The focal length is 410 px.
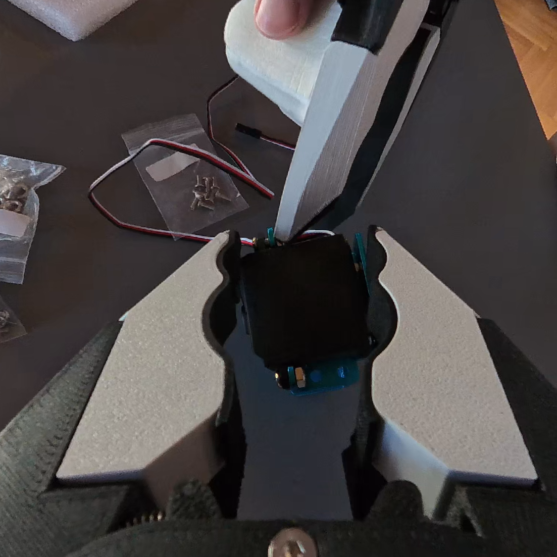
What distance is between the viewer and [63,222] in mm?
195

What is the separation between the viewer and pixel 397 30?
0.386ft

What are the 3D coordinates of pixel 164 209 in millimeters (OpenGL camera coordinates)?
(-55, 34, -204)

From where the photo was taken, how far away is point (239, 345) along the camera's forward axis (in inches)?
7.41

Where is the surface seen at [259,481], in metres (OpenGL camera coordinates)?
(-0.007, -0.084, -0.171)

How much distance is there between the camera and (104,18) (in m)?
0.23

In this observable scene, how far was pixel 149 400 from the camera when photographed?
0.251 ft

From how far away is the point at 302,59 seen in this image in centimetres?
13.0

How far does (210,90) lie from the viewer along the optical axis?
9.13 inches

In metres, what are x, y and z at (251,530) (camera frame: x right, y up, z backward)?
(-0.003, -0.032, -0.053)

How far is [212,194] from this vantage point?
210 mm

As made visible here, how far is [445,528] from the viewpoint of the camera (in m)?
0.05
